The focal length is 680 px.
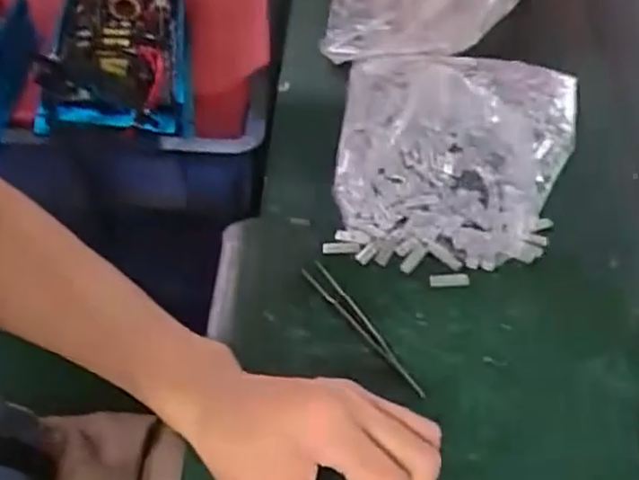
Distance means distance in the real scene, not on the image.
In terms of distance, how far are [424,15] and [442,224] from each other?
19.2 cm

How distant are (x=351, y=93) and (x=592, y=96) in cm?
82.3

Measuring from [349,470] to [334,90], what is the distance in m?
0.335

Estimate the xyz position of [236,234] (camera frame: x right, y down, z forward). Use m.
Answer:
(-0.059, -0.004, 0.477)

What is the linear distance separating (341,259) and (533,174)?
16.8cm

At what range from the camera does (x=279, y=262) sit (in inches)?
18.46

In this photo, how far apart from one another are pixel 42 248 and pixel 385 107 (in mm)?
275

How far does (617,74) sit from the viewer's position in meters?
1.154

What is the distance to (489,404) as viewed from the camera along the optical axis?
0.409 metres

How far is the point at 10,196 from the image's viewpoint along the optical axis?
1.303 ft

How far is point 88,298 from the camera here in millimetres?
376

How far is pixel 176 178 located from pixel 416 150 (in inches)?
12.98

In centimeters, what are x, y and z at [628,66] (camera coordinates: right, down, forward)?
(52.0, -29.1, 113.8)

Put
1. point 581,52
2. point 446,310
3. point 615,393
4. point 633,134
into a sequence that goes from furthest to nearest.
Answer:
1. point 633,134
2. point 581,52
3. point 446,310
4. point 615,393

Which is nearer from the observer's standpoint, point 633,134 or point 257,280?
point 257,280

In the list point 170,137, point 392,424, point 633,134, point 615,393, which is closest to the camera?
point 392,424

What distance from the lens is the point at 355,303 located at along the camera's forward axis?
0.441 metres

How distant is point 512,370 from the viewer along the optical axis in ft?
1.391

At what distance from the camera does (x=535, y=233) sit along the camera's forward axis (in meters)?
0.487

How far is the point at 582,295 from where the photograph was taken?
44.9cm

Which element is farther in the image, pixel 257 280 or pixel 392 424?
pixel 257 280

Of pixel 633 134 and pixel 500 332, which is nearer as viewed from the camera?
pixel 500 332

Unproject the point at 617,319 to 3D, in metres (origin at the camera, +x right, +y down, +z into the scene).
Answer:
(0.193, 0.051, 0.437)
